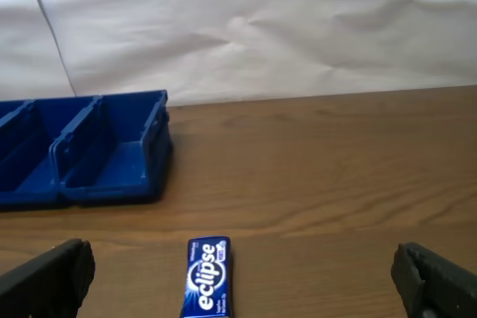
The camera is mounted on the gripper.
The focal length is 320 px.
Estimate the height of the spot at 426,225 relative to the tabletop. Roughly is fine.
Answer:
Its height is 0 mm.
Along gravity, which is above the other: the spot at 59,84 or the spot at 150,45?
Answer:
It's the spot at 150,45.
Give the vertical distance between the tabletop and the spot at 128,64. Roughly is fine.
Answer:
Its height is 89 mm.
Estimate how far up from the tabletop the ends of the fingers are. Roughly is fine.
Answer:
The tips are 171 mm up.
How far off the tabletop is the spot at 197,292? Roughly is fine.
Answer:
Its height is 24 mm.
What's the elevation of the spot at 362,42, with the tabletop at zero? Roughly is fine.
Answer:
Its height is 99 mm.
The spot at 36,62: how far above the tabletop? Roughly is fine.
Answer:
It's 104 mm up.
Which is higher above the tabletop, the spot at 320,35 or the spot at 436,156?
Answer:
It's the spot at 320,35.
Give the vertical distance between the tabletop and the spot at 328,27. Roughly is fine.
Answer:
It's 129 mm up.
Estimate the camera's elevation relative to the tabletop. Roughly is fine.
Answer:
It's 248 mm up.
